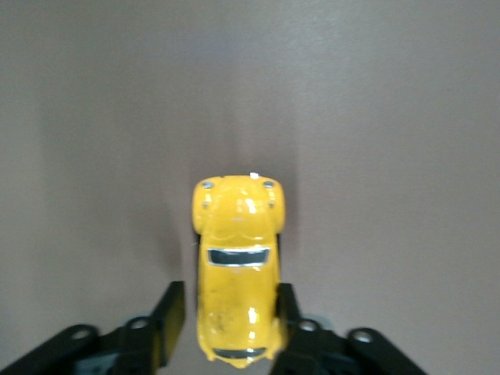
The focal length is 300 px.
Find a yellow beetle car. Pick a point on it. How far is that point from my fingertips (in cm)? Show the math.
Where the fingertips would meet: at (232, 298), depth ≈ 16.4 cm
Yellow beetle car: at (238, 210), depth ≈ 13.3 cm
Ahead = object depth − fingertip depth = 13.3 − 16.4 = -3.1 cm
Right of the fingertips ≈ 0.5 cm
Down from the fingertips ≈ -5.0 cm
Distance = √(ahead² + right² + down²) = √((-3.1)² + 0.5² + (-5.0)²) = 5.9 cm
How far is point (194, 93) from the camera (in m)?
0.164
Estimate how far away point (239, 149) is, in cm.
16.6
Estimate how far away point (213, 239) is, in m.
0.134
